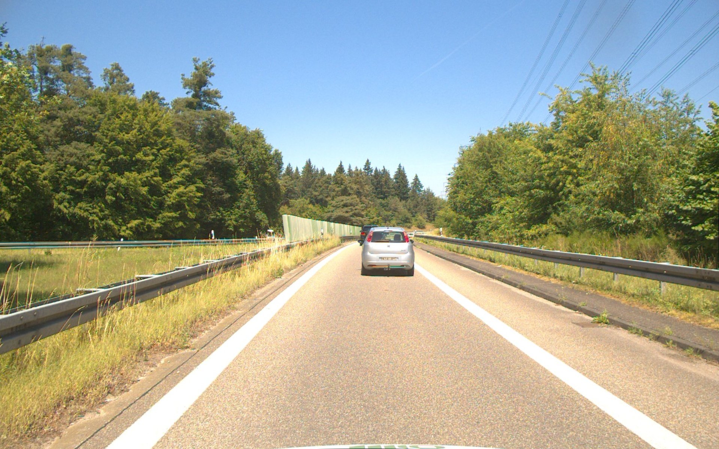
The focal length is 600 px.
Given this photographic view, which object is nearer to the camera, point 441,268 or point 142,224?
point 441,268

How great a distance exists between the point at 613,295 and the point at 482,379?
6.78 metres

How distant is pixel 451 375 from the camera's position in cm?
627

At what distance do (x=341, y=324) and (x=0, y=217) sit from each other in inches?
2105

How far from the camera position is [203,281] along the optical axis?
11.4m

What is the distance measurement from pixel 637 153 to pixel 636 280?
14.8 metres

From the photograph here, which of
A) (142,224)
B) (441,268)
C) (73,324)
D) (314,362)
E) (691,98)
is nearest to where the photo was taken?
(73,324)

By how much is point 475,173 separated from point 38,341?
165 ft

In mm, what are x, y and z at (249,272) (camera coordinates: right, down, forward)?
(-2666, 1132, 13868)

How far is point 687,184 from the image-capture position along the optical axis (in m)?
21.2

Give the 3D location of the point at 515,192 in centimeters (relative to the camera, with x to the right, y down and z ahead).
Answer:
(964, -174, 3873)

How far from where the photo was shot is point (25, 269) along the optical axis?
74.1 feet

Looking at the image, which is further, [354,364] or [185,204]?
[185,204]

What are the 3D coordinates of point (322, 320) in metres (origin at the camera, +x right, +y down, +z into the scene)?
(-0.70, 1.54, 9.81)

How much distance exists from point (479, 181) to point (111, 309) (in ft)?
157

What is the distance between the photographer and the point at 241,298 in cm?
1208

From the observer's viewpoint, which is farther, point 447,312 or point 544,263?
point 544,263

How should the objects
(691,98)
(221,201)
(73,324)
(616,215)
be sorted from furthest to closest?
(221,201) > (691,98) > (616,215) > (73,324)

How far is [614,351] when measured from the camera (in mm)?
7627

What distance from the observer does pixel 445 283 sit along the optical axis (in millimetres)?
16493

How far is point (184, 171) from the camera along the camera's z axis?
63.1 metres

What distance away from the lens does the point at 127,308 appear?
7399 mm

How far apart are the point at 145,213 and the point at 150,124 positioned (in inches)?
346
